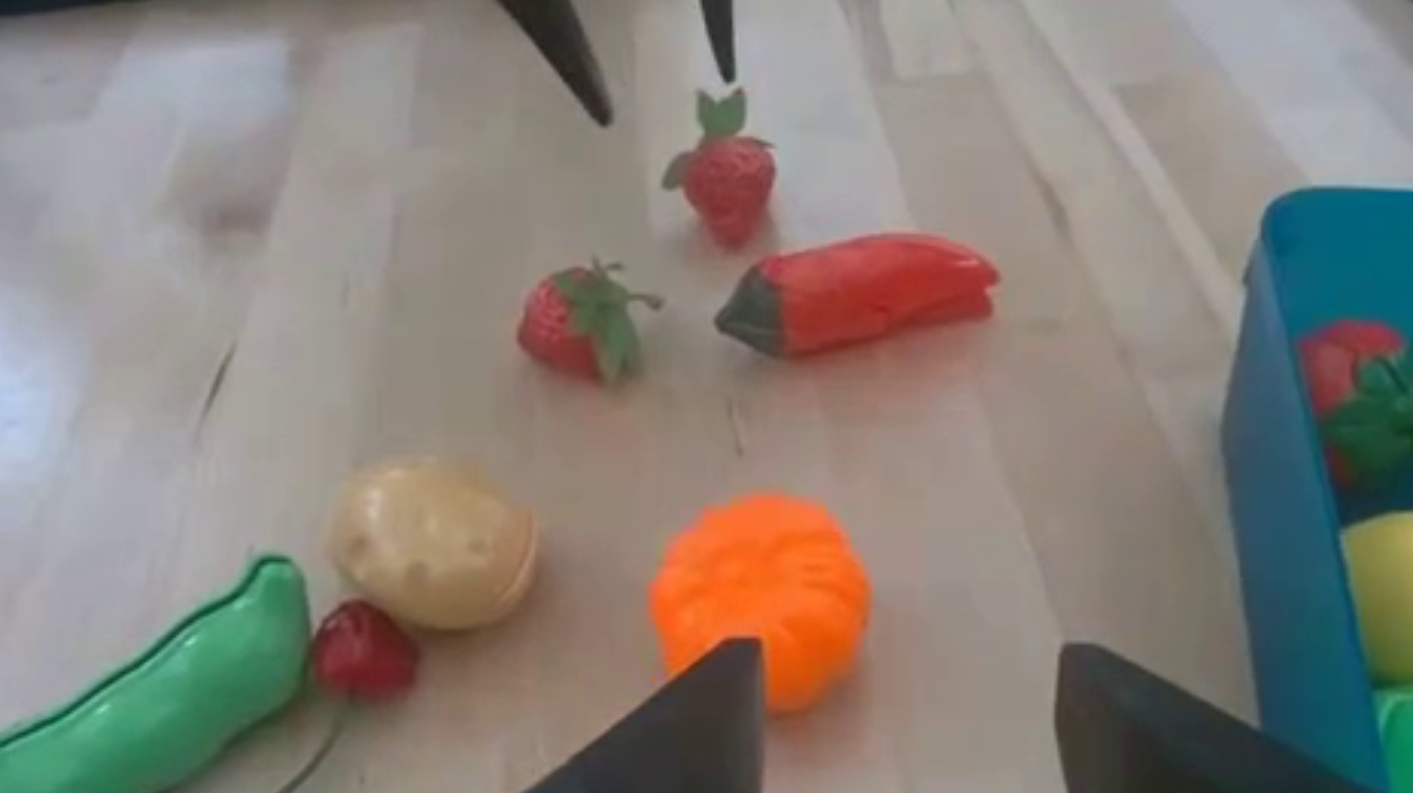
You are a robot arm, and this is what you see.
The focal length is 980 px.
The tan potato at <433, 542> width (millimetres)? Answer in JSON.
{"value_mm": 53}

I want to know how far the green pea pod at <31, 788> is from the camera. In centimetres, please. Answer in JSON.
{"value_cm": 21.1}

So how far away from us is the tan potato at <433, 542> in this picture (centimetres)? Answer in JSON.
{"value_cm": 23.5}

